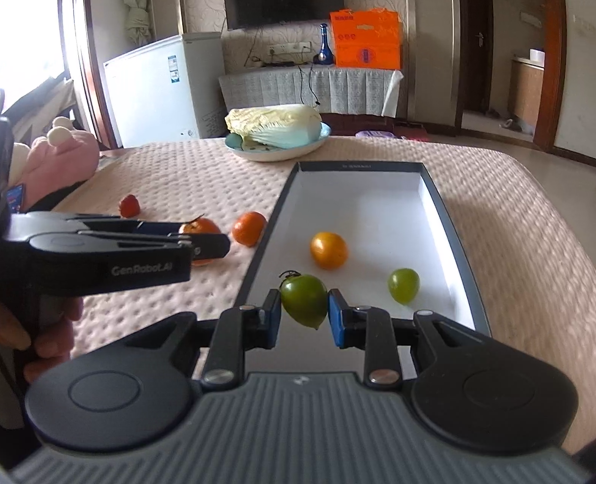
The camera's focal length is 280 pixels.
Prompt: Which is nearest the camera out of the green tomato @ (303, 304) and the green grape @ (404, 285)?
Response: The green tomato

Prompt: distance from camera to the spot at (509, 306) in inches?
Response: About 8.0 in

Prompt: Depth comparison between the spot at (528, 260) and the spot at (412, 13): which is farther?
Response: The spot at (412, 13)

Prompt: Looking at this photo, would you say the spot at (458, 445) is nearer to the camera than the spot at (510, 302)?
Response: Yes

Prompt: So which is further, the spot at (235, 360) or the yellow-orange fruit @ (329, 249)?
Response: The yellow-orange fruit @ (329, 249)

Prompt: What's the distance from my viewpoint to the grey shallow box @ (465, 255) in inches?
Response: About 8.3 in

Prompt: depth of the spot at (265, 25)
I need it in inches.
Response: About 67.2 in

